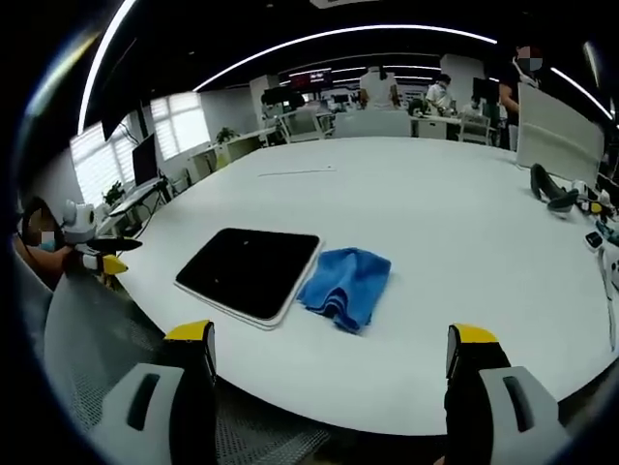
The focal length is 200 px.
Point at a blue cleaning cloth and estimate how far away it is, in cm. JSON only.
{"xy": [344, 288], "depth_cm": 19.6}
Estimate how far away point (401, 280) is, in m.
0.228
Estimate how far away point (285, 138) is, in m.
2.176
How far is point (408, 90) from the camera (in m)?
3.230
